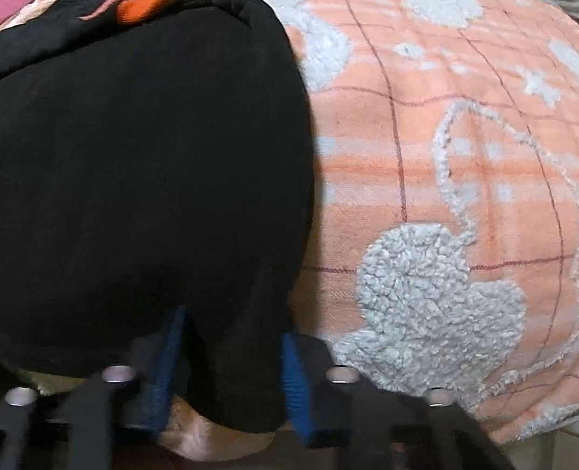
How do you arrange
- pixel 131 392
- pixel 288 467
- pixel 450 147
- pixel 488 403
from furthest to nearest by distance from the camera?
pixel 288 467 → pixel 450 147 → pixel 488 403 → pixel 131 392

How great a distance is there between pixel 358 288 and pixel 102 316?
94mm

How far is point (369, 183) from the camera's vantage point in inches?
4.71

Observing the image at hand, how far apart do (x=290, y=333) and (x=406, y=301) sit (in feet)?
0.14

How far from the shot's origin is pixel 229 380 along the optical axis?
101 mm

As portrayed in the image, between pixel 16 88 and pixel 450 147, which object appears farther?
pixel 16 88

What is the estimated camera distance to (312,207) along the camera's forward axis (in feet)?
0.39

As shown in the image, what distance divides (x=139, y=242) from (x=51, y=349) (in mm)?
63

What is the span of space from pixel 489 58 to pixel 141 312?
0.762 ft

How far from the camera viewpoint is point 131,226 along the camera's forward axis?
0.372 ft

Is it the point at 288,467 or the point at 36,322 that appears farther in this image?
the point at 288,467

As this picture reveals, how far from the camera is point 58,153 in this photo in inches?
5.16

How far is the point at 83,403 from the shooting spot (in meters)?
0.06

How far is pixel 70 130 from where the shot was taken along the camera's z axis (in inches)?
5.40

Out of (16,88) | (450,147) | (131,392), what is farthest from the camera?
(16,88)

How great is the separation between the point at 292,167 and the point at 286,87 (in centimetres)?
4.1

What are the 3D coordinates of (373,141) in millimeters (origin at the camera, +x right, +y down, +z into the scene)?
(34, -36, 125)

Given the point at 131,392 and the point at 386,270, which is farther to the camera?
the point at 386,270

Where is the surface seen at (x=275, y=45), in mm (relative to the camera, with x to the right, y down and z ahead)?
(-3, -92, 142)

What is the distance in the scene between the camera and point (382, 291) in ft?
0.36

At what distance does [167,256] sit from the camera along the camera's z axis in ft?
0.36

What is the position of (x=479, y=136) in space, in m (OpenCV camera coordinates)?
(0.085, -0.041, 0.122)

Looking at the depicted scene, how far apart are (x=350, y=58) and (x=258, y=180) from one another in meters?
0.09
